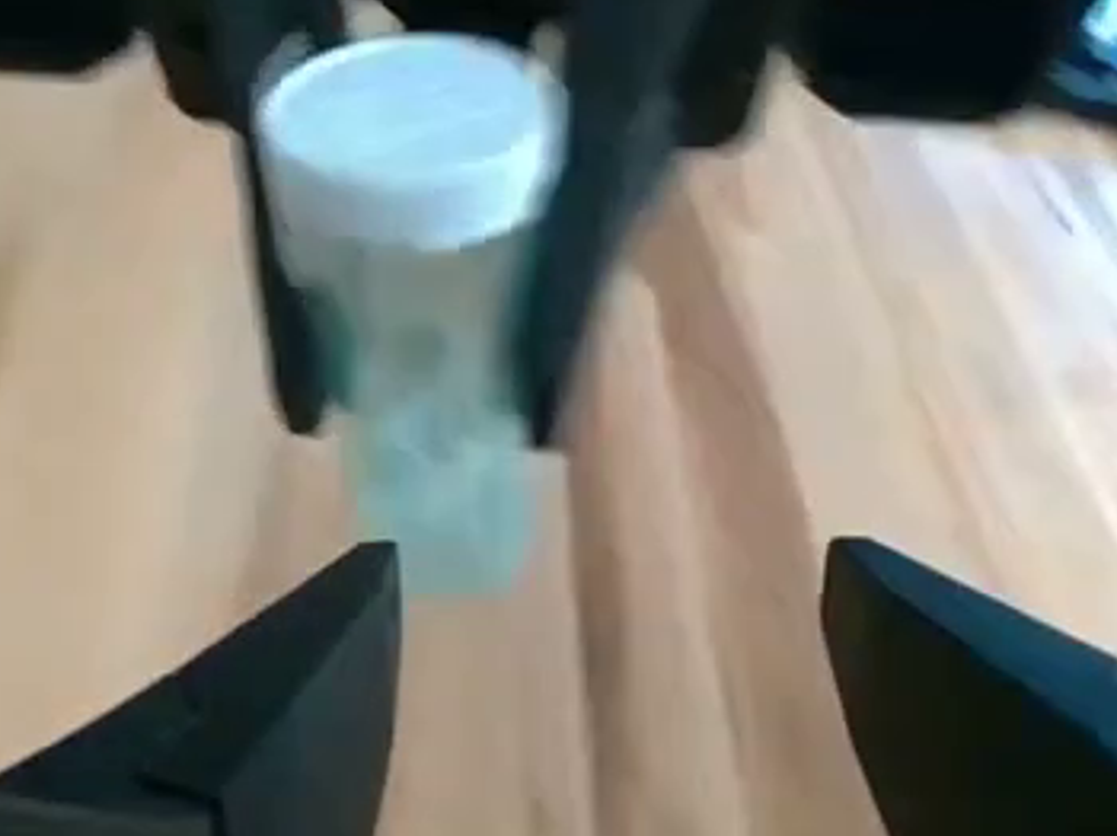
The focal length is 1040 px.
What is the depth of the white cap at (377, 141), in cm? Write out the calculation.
Actual size: about 2.4 cm
Endpoints: (260, 141), (556, 141)
Size in pixels = 556 - 260 = 296 px
Distance from the camera = focal length * actual size / size in pixels = 1040 * 2.4 / 296 = 8.4 cm
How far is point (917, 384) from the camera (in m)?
0.42
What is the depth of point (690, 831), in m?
0.27
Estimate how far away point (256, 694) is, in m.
0.07
